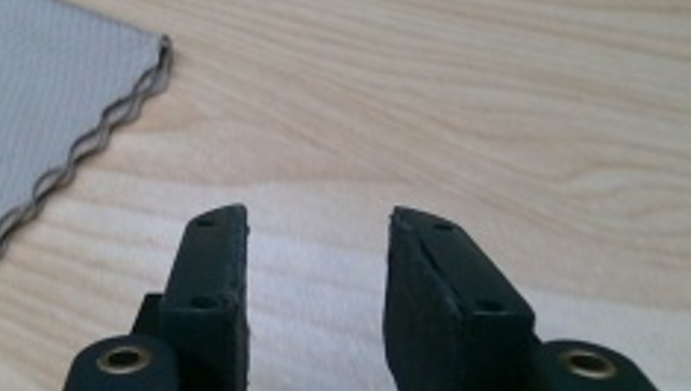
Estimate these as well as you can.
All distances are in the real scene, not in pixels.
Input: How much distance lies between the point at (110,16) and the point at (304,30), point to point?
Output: 6.6 cm.
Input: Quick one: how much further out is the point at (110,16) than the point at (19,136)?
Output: 3.4 cm.
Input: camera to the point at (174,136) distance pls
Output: 17.4 cm.
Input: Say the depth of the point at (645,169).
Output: 16.5 cm.
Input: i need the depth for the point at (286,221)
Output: 15.6 cm.
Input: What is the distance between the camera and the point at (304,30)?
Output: 20.1 cm.
